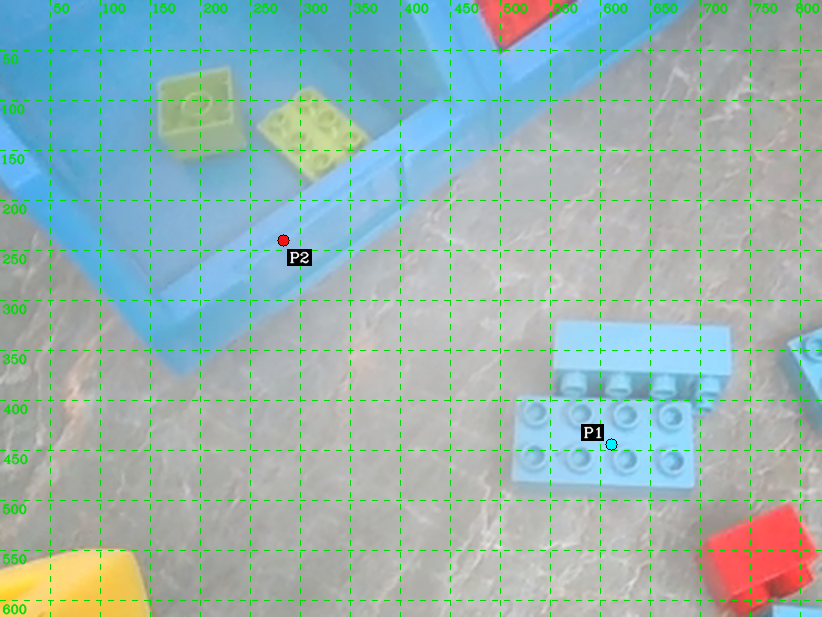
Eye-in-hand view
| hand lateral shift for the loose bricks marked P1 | right: 2.0 centimetres |
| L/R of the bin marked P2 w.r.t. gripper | left |
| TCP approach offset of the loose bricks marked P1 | 18.7 centimetres |
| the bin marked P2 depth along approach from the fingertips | 21.9 centimetres |
